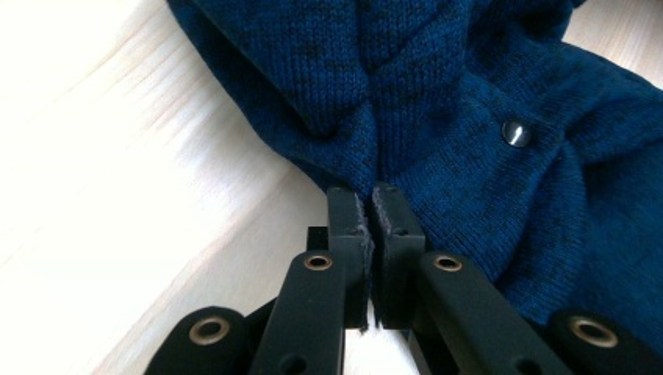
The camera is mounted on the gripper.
Query: Tell me how far into the scene the spot at pixel column 82, row 16 sits, measured from the camera. Reply in plain English.
Result: About 149mm from the camera.
Query: I need to know which of the spot at pixel column 282, row 52 and the spot at pixel column 196, row 228 is farther from the camera. Reply in plain English.
Result: It would be the spot at pixel column 196, row 228.
Query: Could you estimate how far the spot at pixel column 221, row 239 is from the camera? Reply in plain English.
Result: I'd estimate 132mm.
